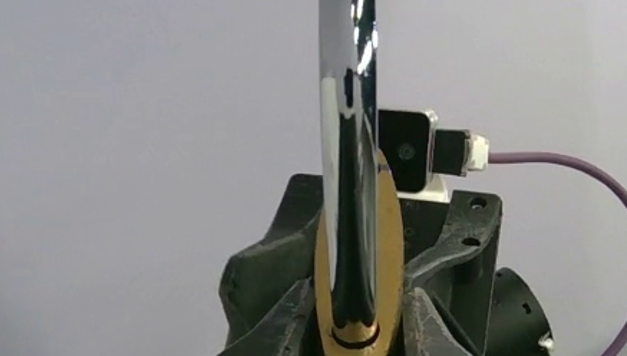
[INFO] pixel (290, 75) depth from viewpoint (cm): 77.6
[INFO] dist pixel (290, 75) to pixel (154, 3) (cm): 17.6
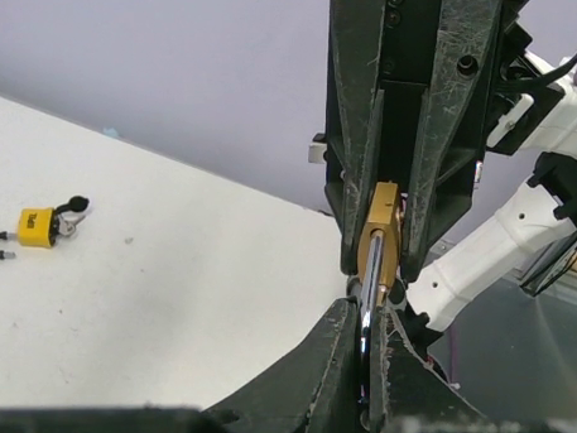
[INFO] pixel (331, 408) depth from viewpoint (cm): 8.5
[INFO] dist pixel (331, 408) to pixel (360, 241) (cm): 8.7
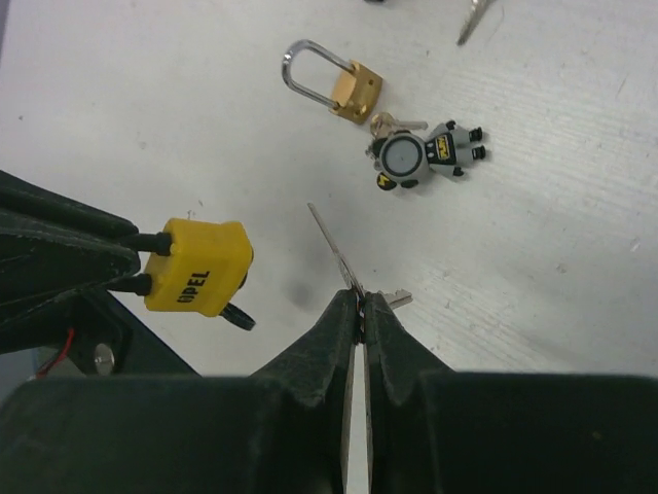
[INFO] pixel (501, 426) depth from viewpoint (cm): 3.1
[INFO] dist pixel (360, 57) to pixel (501, 426) (cm): 26.8
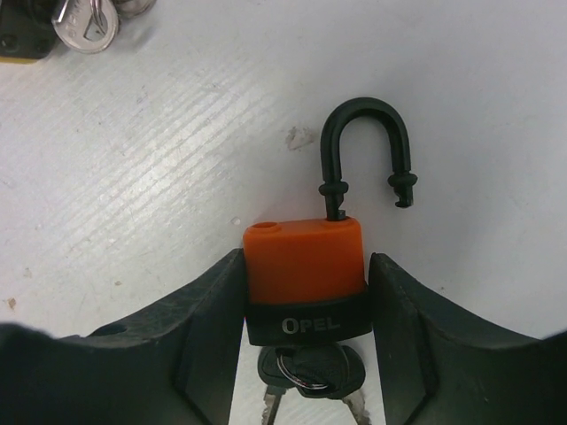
[INFO] pixel (138, 219) depth from viewpoint (cm): 15.0
[INFO] dist pixel (58, 192) to pixel (259, 74) (cm): 8.6
